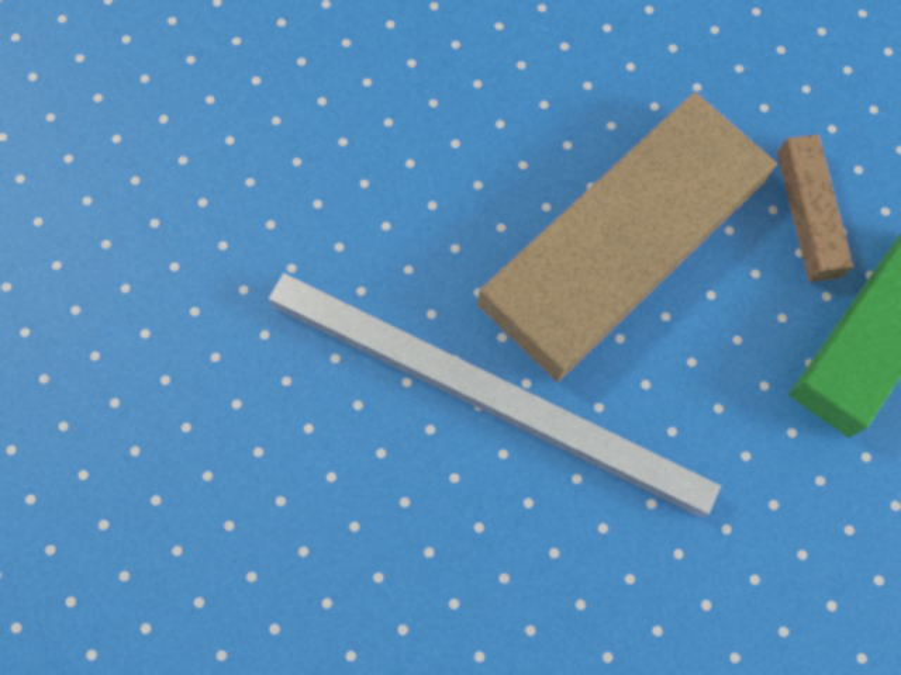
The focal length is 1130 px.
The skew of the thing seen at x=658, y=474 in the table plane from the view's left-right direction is 27 degrees.
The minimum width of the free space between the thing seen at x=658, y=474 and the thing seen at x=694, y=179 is 0.012 meters.
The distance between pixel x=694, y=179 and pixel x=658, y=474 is 0.124 meters.
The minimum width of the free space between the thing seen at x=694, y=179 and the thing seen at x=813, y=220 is 0.009 meters.
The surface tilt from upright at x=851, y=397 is 90 degrees.
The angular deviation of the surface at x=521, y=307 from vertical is 90 degrees.
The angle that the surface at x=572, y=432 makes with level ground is 0 degrees.
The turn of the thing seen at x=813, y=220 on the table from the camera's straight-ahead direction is 13 degrees.
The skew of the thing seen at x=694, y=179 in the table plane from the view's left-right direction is 44 degrees.
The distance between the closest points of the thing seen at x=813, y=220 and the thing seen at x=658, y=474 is 0.100 meters.
